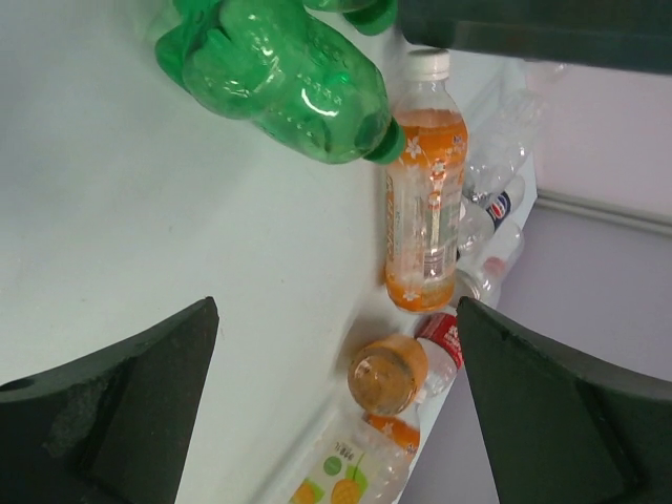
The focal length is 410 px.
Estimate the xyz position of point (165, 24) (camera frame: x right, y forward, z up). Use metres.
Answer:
(-0.074, 0.172, 0.098)

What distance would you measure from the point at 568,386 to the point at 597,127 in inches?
26.84

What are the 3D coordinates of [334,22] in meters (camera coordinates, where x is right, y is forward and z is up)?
(-0.003, 0.245, 0.140)

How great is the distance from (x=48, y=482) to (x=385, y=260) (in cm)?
34.3

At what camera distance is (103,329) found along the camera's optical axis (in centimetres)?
19.4

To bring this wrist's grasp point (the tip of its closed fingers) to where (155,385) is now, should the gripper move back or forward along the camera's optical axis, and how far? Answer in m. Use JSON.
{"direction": "back", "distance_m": 0.049}

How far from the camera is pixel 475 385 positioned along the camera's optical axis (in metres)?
0.126

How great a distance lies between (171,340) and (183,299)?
0.122 m

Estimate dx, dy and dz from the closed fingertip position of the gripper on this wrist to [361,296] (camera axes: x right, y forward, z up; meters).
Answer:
(0.022, 0.233, -0.021)

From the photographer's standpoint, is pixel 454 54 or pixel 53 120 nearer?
pixel 53 120

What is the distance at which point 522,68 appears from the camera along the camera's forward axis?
514 mm

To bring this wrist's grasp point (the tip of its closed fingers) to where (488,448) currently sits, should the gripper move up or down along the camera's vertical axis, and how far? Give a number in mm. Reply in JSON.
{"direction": "down", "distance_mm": 38}

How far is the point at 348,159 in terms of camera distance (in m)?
0.232

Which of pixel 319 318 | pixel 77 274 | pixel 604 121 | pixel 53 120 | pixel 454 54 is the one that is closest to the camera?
pixel 53 120

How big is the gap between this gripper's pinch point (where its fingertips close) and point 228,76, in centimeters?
9.7

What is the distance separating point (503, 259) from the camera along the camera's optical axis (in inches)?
22.10

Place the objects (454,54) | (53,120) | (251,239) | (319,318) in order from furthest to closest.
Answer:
(454,54) → (319,318) → (251,239) → (53,120)

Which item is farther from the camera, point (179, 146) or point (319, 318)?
point (319, 318)

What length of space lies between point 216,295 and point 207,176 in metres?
0.071

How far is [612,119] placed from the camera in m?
0.589

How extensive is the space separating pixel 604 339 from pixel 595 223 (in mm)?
231

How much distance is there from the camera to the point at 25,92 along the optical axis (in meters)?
0.143

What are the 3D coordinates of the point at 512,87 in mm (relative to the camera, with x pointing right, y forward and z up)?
(219, 515, 212)

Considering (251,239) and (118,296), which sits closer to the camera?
(118,296)

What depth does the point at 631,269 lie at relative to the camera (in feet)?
2.465

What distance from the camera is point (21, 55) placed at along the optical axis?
0.139 metres

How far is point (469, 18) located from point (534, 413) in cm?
24.9
